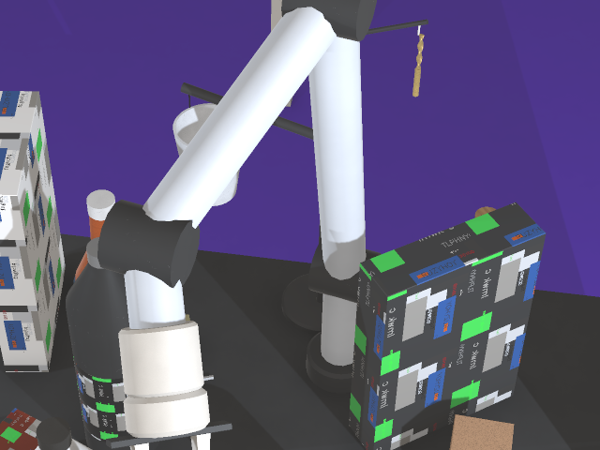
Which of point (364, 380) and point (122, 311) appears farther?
point (364, 380)

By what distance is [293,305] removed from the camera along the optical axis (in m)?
1.708

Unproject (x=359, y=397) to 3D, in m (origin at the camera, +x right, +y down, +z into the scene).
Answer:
(0.068, 0.196, 1.527)

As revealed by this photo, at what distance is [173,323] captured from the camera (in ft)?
3.733

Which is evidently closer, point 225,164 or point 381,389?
point 225,164

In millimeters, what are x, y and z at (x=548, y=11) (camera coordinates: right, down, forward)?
(699, -599, 3771)

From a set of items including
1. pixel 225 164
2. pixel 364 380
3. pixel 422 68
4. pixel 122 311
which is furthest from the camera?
pixel 422 68

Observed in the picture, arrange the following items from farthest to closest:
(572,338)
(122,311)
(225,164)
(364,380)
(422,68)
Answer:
(422,68), (572,338), (364,380), (122,311), (225,164)

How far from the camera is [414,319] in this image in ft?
4.638

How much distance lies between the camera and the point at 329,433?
1.581m

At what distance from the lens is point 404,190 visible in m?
3.229

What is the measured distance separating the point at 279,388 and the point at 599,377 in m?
0.393

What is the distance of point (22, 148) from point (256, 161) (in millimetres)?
1819

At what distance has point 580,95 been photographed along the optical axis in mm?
3505

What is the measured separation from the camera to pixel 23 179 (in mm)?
1470

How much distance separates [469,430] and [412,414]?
7.8 cm

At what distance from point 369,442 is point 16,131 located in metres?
0.536

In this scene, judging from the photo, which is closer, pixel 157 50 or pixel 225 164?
pixel 225 164

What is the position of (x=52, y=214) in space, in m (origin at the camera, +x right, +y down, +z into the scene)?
(-0.306, -0.013, 1.658)

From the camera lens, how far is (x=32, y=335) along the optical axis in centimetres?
159.1

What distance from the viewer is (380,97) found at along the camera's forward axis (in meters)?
3.482

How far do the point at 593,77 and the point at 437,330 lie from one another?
7.415ft

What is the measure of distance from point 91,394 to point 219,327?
0.889ft
